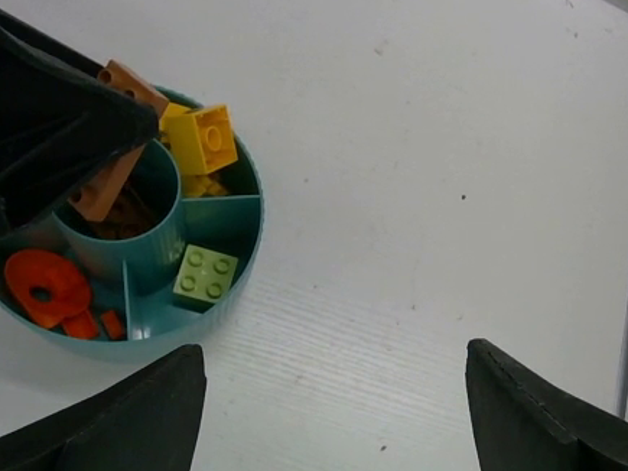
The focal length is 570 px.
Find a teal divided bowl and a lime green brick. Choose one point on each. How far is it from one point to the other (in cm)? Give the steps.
Teal divided bowl: at (132, 272), depth ≈ 29.9 cm
Lime green brick: at (205, 272), depth ≈ 33.8 cm
Gap in the image plane ≈ 2.9 cm
Depth gap = 33.8 − 29.9 = 3.9 cm
Total distance = √(gap in the image plane² + depth gap²) = √(2.9² + 3.9²) = 4.9 cm
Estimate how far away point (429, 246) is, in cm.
44.2
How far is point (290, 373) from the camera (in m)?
0.386
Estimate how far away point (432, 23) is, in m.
0.508
